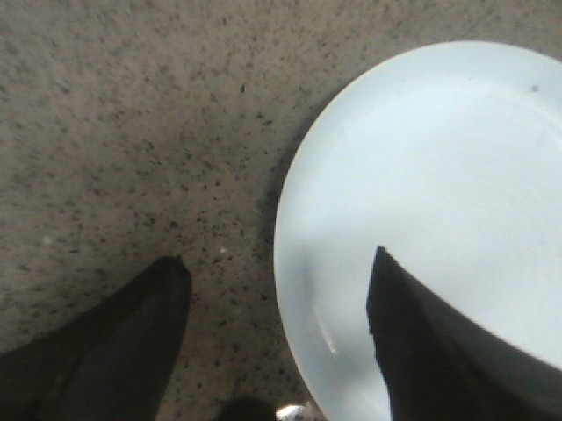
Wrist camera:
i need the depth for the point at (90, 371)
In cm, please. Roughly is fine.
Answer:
The point at (90, 371) lies at roughly 7 centimeters from the camera.
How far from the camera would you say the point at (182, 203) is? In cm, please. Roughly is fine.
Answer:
The estimated depth of the point at (182, 203) from the camera is 17 centimeters.
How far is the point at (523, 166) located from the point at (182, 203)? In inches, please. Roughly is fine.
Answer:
The actual distance between the point at (523, 166) and the point at (182, 203) is close to 6 inches.
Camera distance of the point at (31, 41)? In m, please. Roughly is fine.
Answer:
From where the picture was taken, the point at (31, 41) is about 0.17 meters away.
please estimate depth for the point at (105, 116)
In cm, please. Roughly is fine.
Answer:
Seen from the camera, the point at (105, 116) lies at a depth of 17 centimeters.
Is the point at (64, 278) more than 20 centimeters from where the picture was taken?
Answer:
No.
